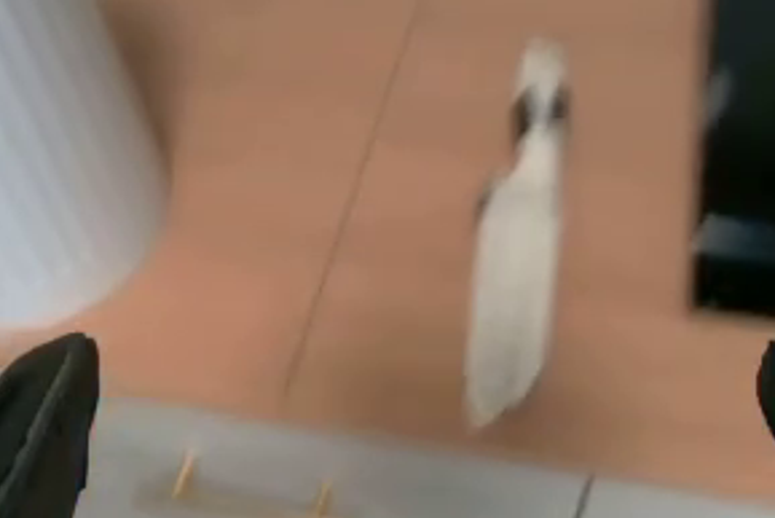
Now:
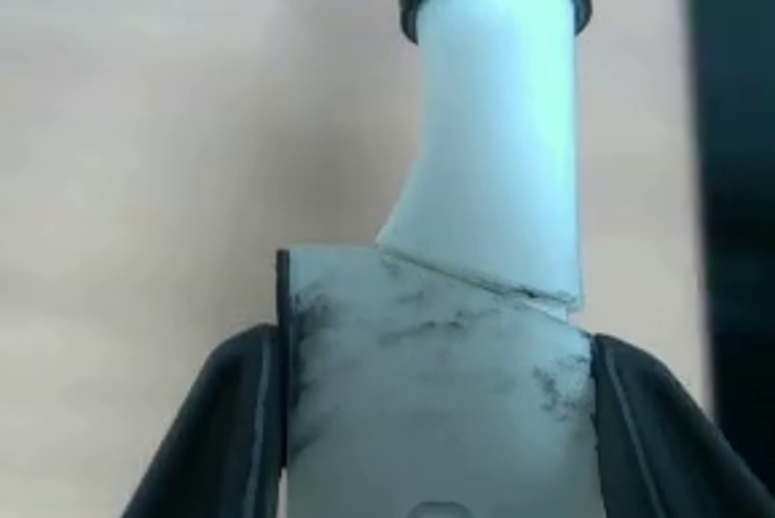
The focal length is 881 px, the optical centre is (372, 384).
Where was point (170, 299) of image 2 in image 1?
[329, 27]
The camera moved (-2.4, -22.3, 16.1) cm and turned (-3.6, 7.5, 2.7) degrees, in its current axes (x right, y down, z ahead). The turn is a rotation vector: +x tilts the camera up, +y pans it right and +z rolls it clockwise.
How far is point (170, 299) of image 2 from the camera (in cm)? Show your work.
Same point in image 1: (329, 27)
Lens distortion: small
Without the rotation = (329, 27) rotated by (3.6, -7.5, -2.7) degrees = (190, -41)
Parallax in y = -41 - 299 = -340 px
Pixels from centre = -41 - 384 = -425 px
Depth = (focal length · move down - pixels from centre · move ahead) / parallax = (881 · (-22.3) - (-425) · 16.1) / (-340) = (-19646.3 - (-6842.5)) / (-340) = -12803.8 / (-340) = 37.7 cm
